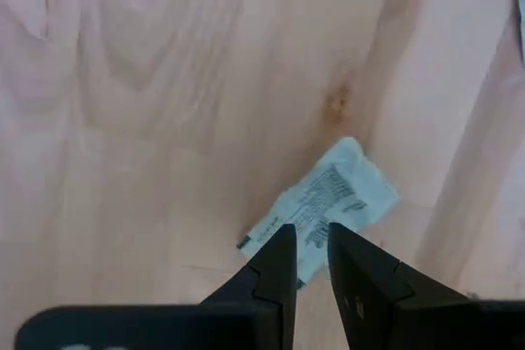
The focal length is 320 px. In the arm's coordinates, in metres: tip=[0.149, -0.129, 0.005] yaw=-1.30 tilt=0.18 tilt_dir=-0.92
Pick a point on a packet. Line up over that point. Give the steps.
Packet: pixel (322, 207)
Spot straight below the gripper: (299, 213)
Error right in the picture ~ 0.010 m
Error up in the picture ~ 0.002 m
Picture right, in the arm's axes = (cos(yaw), sin(yaw)) = (cos(-1.30), sin(-1.30)) = (0.267, -0.964)
Picture up, in the arm's axes = (-sin(yaw), cos(yaw)) = (0.964, 0.267)
Move = error right * picture right + error up * picture up = 0.010 * (0.267, -0.964) + 0.002 * (0.964, 0.267) = (0.005, -0.009) m
Target = tip + move = (0.149, -0.129) + (0.005, -0.009) = (0.154, -0.138) m
Length of the move = sqrt(0.005**2 + (-0.009)**2) = 0.010 m
Lined up before the move (within 0.02 m)? 0.010 < 0.02, so yes
